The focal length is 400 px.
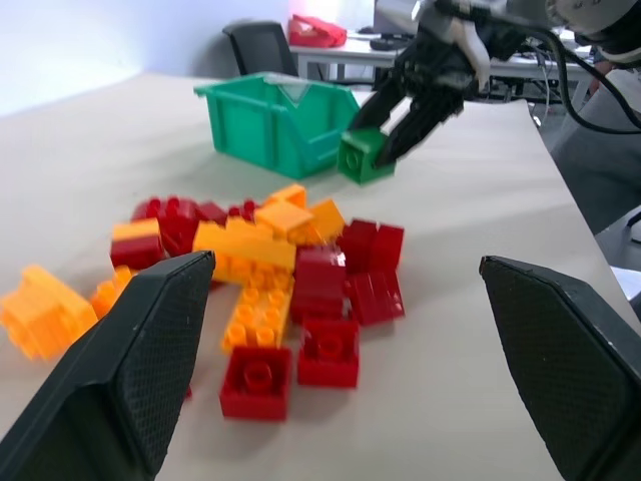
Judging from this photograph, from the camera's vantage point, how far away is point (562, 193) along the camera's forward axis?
1.368 ft

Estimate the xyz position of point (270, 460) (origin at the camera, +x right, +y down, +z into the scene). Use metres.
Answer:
(-0.021, 0.095, 0.169)

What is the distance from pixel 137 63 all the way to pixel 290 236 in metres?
0.760

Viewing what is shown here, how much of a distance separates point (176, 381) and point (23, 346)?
0.192 m

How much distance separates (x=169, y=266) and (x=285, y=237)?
7.43 inches

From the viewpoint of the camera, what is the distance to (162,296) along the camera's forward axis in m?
0.070

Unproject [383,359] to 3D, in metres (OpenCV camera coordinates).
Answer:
(0.035, 0.065, 0.220)

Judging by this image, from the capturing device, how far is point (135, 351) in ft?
0.200

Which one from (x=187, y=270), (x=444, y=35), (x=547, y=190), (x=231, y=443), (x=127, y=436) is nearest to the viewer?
(x=127, y=436)

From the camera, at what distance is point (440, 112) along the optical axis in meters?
0.291

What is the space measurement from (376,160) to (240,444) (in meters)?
0.230

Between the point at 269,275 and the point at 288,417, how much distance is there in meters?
0.086

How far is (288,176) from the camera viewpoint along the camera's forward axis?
43.8 cm

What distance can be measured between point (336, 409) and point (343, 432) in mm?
12

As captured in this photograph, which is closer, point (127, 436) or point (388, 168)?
point (127, 436)

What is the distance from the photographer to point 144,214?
299 millimetres

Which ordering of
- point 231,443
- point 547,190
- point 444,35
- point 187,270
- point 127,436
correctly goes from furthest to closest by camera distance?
point 547,190, point 444,35, point 231,443, point 187,270, point 127,436

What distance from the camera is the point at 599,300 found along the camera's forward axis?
6.9cm

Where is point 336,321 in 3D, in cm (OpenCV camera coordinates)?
(0.9, 4.2, 20.9)

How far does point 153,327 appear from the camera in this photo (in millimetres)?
66

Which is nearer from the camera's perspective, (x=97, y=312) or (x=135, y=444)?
(x=135, y=444)

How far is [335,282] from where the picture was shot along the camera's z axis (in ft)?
0.773
